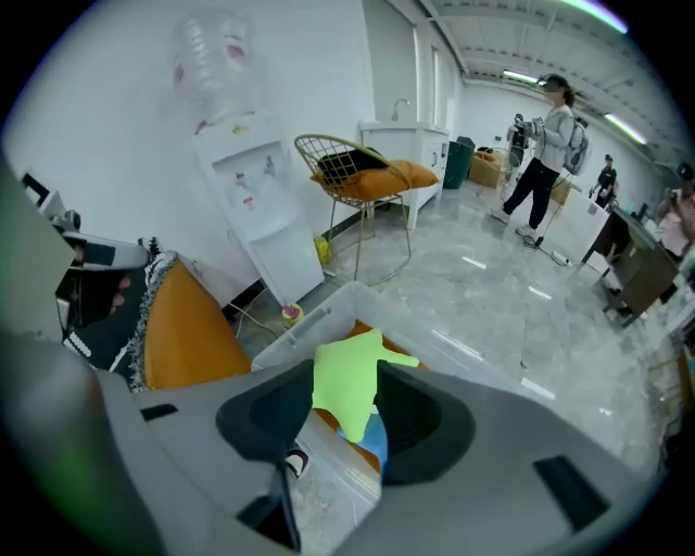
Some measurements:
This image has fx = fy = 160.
Question: Looking from the camera, how much further away is the surface at (276, 229) than the surface at (391, 302)?
(a) 16.2 cm
(b) 8.6 cm
Answer: (b) 8.6 cm

Question: Looking from the camera, how much further away is the surface at (328, 239) than the surface at (299, 277)?
(a) 82.4 cm
(b) 44.9 cm
(c) 24.5 cm
(d) 151.2 cm
Answer: (b) 44.9 cm

Question: Looking from the camera, how much further away is the surface at (254, 258) than the surface at (427, 338)?
(a) 15.3 cm
(b) 24.2 cm
Answer: (a) 15.3 cm

